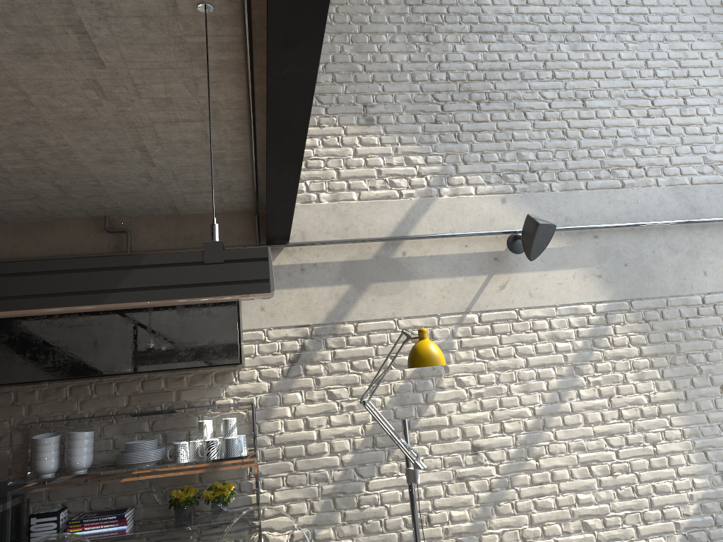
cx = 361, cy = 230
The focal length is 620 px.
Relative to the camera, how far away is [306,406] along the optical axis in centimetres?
377

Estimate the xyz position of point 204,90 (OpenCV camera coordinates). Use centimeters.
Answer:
(-58, -52, 232)

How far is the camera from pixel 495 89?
4476 mm

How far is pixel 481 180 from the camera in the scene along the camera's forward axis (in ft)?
14.1

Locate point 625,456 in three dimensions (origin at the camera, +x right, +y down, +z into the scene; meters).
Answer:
(1.68, 1.44, 3.98)

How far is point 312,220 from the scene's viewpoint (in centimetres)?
404

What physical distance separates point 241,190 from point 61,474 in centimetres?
180

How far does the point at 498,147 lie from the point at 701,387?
2.10 metres

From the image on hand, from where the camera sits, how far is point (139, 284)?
60.8 inches

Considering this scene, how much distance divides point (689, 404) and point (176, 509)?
10.7 feet

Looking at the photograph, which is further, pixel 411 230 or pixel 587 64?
pixel 587 64

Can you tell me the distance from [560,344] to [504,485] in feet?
3.13

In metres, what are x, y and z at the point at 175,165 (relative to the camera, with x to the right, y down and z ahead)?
(-0.91, -0.32, 3.06)

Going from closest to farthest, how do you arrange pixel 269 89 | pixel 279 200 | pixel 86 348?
pixel 269 89
pixel 279 200
pixel 86 348

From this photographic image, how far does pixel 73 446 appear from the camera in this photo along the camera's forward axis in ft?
10.9

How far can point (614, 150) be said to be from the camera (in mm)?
4498

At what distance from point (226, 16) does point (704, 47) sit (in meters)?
4.32

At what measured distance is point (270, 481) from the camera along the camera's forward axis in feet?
11.9

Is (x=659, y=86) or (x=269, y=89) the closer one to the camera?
(x=269, y=89)

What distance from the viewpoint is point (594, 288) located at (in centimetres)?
422

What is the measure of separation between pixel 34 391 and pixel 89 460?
1.83ft

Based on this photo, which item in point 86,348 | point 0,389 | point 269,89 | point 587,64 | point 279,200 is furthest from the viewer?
point 587,64

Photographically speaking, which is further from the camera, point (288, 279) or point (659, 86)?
point (659, 86)
